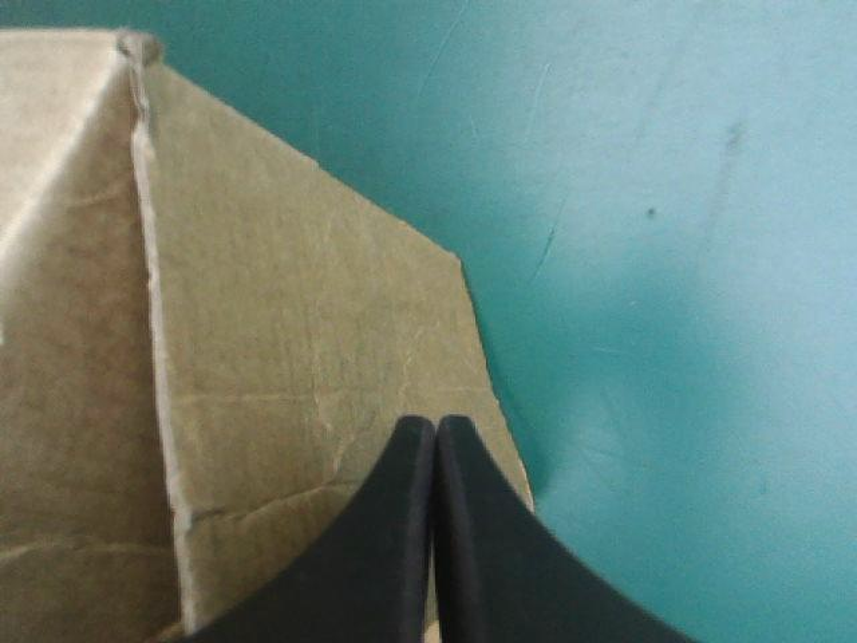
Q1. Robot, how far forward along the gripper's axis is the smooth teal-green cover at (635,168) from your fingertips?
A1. 14.3cm

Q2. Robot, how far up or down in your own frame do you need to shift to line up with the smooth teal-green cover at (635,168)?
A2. up 2.9cm

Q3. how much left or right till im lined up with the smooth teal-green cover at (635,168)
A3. right 7.5cm

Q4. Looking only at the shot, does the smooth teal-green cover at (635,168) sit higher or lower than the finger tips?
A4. higher

